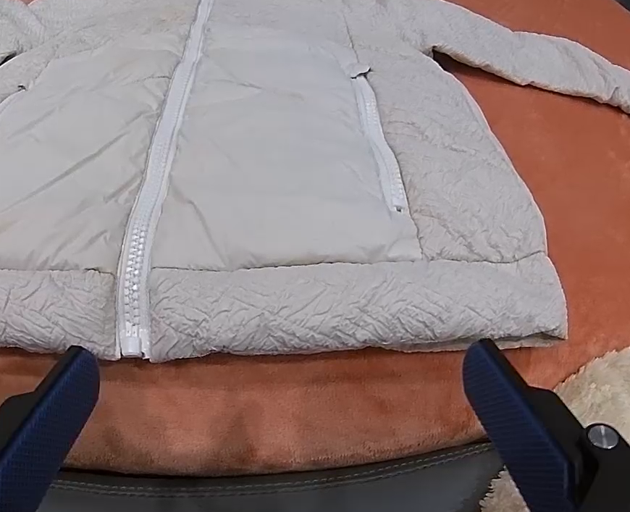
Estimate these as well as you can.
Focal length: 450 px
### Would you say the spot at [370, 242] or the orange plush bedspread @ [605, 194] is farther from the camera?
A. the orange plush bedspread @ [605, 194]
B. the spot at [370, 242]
A

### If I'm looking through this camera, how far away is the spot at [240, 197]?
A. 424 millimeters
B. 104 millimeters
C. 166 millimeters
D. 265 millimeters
D

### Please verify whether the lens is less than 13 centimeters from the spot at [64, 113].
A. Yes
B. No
B

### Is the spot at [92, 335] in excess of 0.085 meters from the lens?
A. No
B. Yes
B

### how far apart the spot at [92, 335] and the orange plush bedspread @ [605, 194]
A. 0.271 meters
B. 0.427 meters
B

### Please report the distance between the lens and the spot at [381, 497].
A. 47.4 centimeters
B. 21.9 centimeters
B

